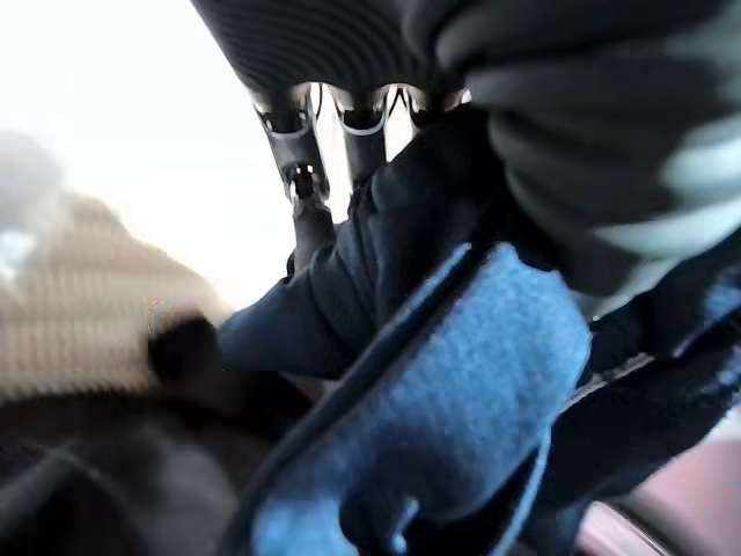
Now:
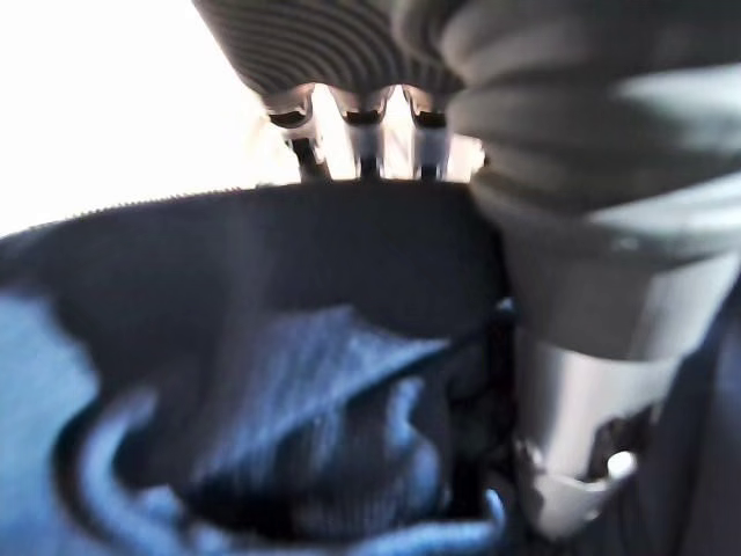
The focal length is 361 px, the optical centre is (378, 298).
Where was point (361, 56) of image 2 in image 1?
on the gripper
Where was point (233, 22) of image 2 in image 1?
on the gripper
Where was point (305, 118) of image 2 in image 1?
on the gripper
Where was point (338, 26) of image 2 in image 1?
on the gripper
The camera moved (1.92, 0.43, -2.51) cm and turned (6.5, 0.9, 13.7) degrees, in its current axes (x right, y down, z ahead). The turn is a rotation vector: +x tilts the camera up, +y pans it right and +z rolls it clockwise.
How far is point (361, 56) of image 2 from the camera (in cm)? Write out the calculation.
In image 1: it moves with the camera, so can't triangulate
Estimated depth ≈ 7.9 cm
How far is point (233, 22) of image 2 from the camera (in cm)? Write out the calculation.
In image 1: it moves with the camera, so can't triangulate
Estimated depth ≈ 7.4 cm
